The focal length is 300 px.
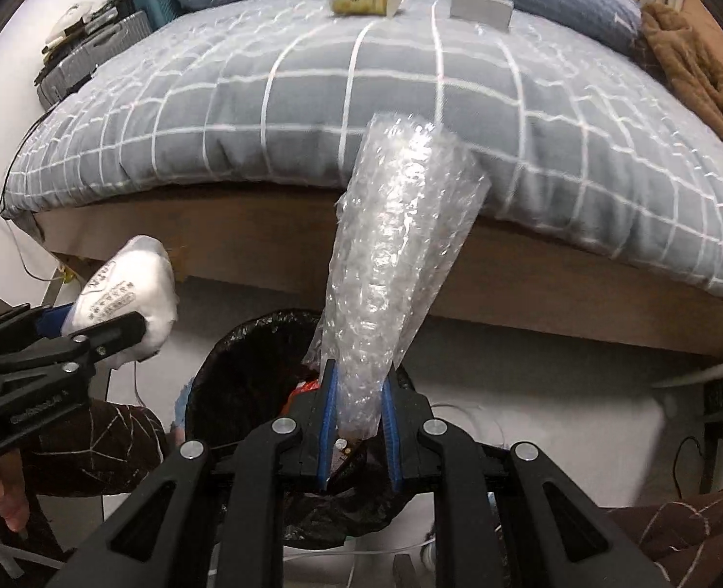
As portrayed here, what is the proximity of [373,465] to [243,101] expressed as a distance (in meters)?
0.406

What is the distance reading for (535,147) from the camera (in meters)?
0.131

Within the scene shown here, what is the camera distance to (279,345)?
0.385 m

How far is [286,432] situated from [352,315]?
0.168ft

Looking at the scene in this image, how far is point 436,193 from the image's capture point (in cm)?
11.1

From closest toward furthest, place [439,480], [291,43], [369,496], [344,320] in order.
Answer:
1. [439,480]
2. [344,320]
3. [291,43]
4. [369,496]

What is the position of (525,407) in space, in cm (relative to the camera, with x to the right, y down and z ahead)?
(33.3, 23.1, 51.2)

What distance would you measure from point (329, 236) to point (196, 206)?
0.420 ft

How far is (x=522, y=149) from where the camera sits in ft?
0.435

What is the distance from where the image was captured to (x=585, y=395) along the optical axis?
1.662 ft

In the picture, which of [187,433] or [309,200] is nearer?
[309,200]

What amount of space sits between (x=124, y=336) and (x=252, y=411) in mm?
335

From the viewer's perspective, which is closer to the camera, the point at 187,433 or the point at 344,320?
the point at 344,320

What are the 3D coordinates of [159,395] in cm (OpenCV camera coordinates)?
(-47.3, 23.7, 55.3)

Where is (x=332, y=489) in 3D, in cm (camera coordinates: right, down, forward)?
(-4.3, 29.3, 37.9)

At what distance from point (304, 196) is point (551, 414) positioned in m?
0.618

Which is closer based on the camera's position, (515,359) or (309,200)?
(309,200)

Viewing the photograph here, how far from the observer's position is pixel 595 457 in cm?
44.3

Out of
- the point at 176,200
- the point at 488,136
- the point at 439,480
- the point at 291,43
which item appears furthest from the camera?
the point at 176,200

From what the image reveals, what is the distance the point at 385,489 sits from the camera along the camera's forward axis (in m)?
0.266

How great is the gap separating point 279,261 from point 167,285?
0.496 ft

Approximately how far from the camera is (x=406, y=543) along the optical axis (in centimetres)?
42.0

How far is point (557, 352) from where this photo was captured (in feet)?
1.817
